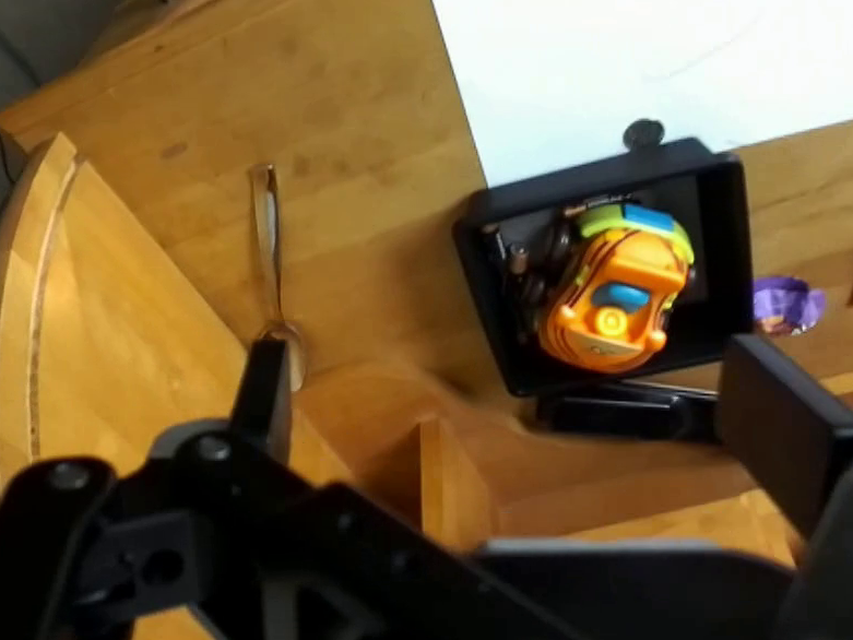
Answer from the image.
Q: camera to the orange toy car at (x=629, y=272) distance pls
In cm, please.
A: 47.6 cm
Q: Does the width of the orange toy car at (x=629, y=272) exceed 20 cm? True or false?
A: false
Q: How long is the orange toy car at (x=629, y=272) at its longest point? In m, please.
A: 0.111 m
